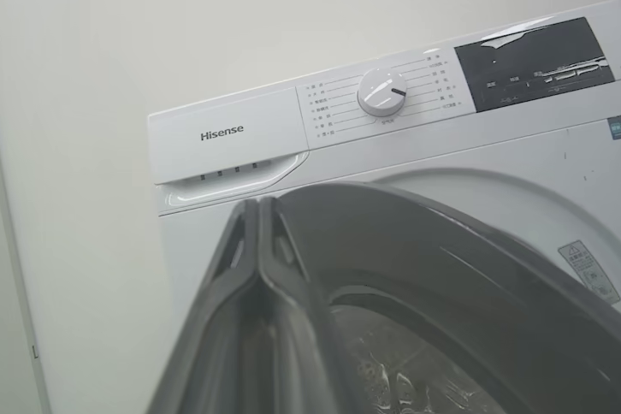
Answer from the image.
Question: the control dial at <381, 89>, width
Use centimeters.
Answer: It's about 5.7 centimeters across.

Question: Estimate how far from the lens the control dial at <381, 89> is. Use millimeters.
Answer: About 497 millimeters.

